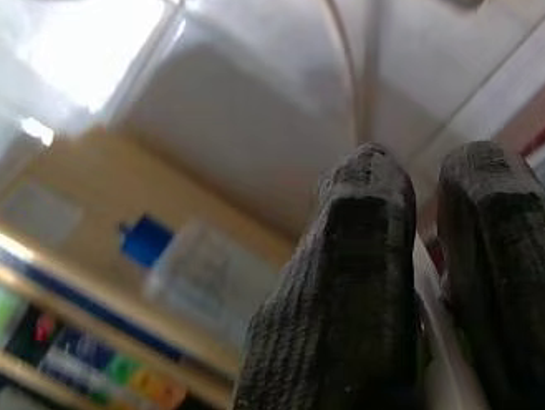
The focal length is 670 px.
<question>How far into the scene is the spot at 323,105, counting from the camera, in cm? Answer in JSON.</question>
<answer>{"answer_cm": 58.0}</answer>
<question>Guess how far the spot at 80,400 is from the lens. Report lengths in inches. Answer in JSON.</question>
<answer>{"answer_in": 22.3}</answer>
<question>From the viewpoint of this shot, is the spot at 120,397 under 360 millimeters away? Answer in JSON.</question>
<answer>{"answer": false}</answer>
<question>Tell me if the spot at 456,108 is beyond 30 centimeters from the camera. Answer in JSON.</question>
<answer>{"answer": true}</answer>
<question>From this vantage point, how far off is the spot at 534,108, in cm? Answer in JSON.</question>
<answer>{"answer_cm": 50.5}</answer>
